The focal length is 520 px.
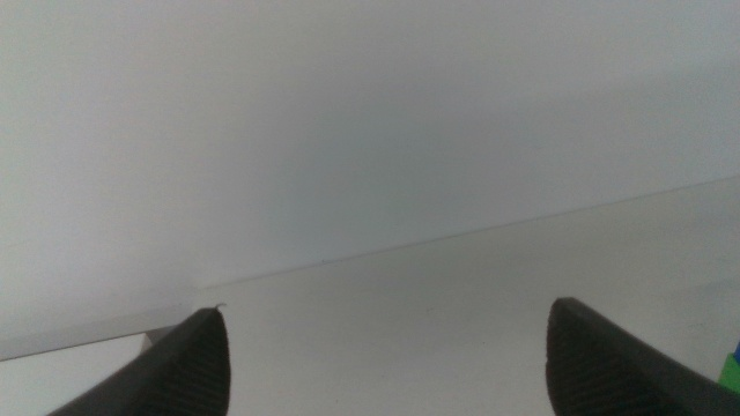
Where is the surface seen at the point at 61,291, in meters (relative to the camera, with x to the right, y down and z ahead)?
(-0.415, 0.107, 0.696)

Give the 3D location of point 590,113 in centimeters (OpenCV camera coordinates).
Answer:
(25.9, -11.7, 63.4)

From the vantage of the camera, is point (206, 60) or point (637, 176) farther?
point (637, 176)

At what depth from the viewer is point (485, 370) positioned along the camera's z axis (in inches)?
21.36

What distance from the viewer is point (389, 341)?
59.4cm

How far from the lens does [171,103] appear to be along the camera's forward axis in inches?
22.27

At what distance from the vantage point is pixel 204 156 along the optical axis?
0.61 m

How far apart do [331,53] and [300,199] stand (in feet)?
0.62

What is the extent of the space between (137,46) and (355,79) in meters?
0.22

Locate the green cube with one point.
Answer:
(731, 370)

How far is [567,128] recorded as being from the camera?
643 millimetres

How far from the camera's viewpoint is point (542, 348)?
0.55m

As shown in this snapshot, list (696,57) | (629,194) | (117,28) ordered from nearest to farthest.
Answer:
1. (117,28)
2. (696,57)
3. (629,194)

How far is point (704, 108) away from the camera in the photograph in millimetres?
651

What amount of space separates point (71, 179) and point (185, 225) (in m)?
0.14

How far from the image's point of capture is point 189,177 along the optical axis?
2.030ft

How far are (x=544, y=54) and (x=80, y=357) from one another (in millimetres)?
663

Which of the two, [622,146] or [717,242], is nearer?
[717,242]
